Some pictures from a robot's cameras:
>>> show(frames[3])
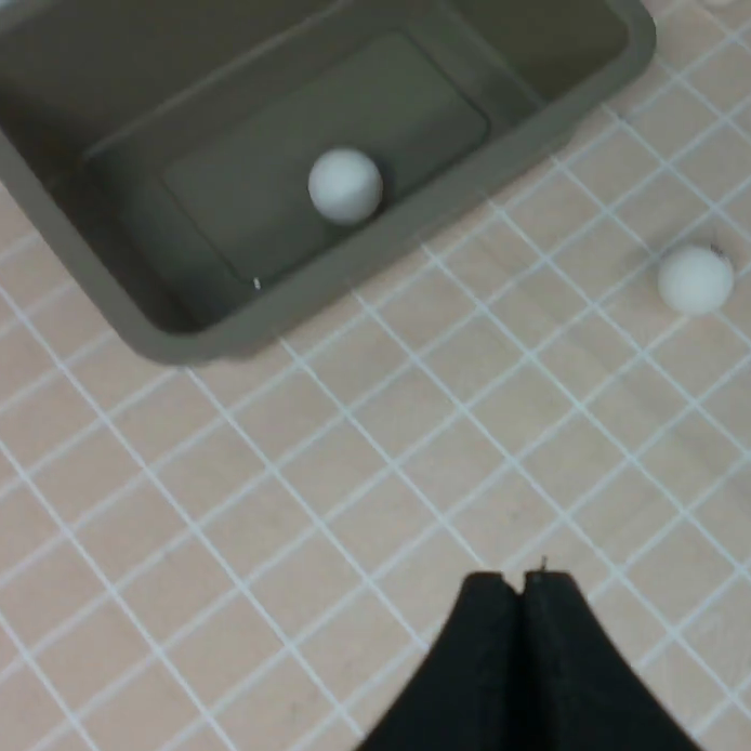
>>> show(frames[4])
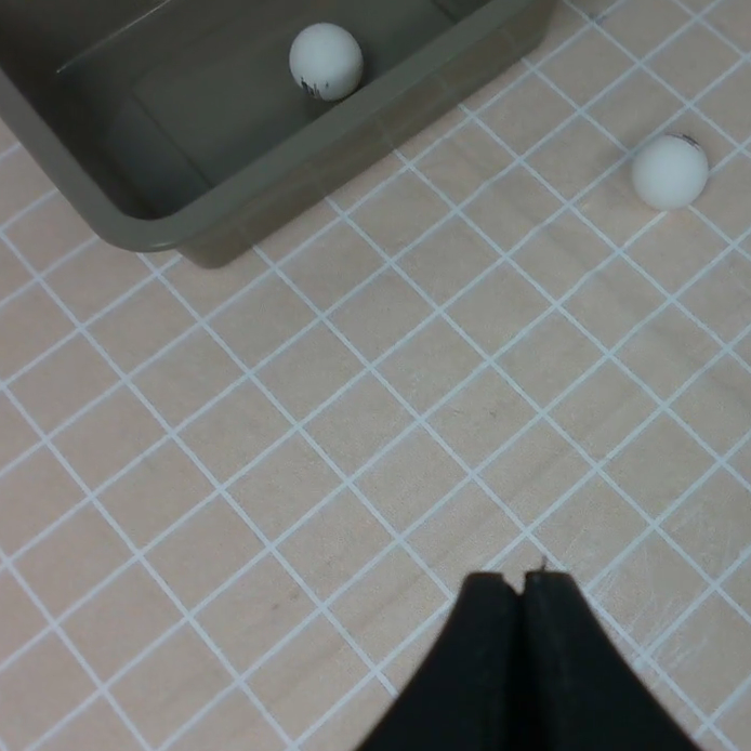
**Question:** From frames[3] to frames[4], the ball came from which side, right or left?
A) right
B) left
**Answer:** B

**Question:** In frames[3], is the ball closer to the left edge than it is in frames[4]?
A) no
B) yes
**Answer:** B

